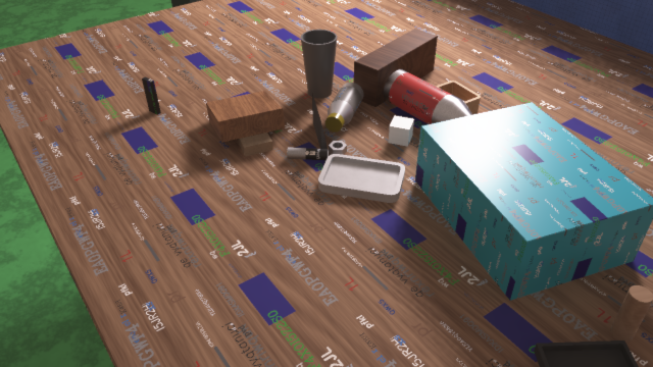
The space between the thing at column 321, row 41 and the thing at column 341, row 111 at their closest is 0.03 metres.
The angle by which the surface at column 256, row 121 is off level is 78°.
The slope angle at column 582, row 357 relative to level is 0°.
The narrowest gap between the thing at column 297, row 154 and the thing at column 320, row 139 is 0.01 metres.
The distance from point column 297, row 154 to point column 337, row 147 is 0.07 metres.
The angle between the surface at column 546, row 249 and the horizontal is 90°.
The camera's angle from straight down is 52°.
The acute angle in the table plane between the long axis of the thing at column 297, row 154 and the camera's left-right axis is 5°.
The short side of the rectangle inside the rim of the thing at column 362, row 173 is 0.07 metres.
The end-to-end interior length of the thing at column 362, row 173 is 0.11 metres.
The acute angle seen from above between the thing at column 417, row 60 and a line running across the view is 49°.
